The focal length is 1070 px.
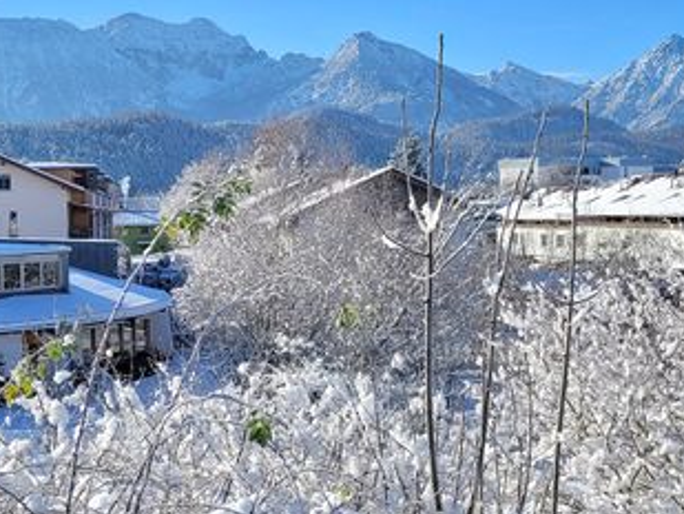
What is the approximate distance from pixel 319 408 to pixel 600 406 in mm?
2477

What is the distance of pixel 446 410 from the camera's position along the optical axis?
685 cm

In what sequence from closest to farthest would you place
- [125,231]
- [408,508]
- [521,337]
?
1. [408,508]
2. [521,337]
3. [125,231]

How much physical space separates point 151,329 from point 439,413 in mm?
25434

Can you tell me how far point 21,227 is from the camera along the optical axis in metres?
51.8

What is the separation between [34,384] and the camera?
592cm

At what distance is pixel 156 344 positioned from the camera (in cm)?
3183

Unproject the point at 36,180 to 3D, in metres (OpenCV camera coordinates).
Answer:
(-15.01, -3.75, 51.92)

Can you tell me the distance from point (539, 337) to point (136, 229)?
57184mm

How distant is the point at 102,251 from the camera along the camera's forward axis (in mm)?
35798

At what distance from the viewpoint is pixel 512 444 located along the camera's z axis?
665 centimetres

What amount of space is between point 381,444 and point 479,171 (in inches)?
62.7

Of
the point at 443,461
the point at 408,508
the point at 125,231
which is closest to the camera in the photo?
the point at 408,508

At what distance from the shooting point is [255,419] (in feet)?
14.5

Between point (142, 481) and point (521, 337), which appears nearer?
point (142, 481)

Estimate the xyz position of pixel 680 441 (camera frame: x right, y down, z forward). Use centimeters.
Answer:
(233, 127, 755)

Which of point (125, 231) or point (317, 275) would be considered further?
point (125, 231)

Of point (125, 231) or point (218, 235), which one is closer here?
point (218, 235)

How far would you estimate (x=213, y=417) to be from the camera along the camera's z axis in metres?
5.82

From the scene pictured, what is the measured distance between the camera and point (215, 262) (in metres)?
28.5

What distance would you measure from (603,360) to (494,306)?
4859 millimetres

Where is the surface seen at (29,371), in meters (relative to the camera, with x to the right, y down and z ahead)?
(-1.80, 0.66, 6.11)

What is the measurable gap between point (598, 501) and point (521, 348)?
2.42 m
